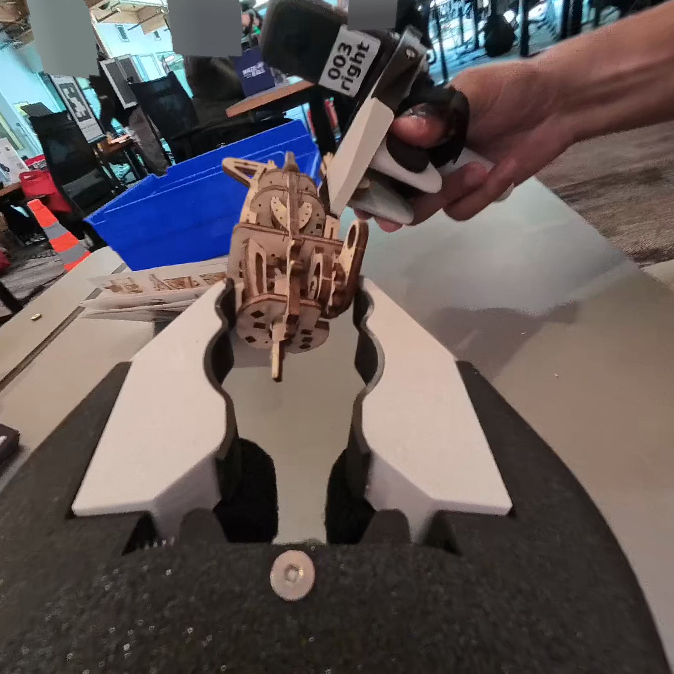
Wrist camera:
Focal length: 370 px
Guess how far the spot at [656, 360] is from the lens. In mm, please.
Somewhere near 203 mm.

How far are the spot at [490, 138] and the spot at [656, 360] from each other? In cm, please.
Roughly 15.8 cm in a straight line.

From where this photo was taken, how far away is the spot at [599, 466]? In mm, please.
171 mm from the camera.

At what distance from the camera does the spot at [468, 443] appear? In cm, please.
Roughly 7.7 cm.

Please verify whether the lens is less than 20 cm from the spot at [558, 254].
no

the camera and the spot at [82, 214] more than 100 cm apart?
yes

